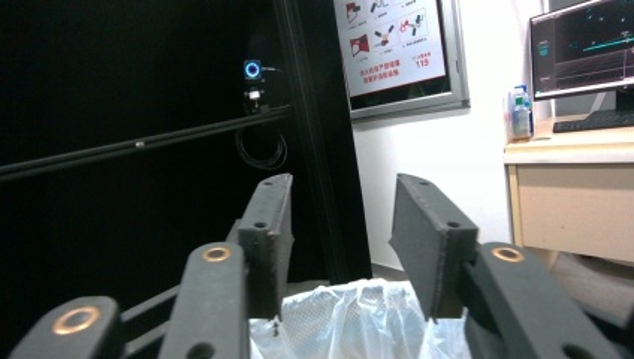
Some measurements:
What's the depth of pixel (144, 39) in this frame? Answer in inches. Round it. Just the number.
44

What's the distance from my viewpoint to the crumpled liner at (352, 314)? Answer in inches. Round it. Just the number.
11

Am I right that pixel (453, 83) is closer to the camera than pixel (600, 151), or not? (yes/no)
No

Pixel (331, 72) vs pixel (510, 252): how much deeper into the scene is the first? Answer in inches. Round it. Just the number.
53

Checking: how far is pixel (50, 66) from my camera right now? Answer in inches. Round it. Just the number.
38

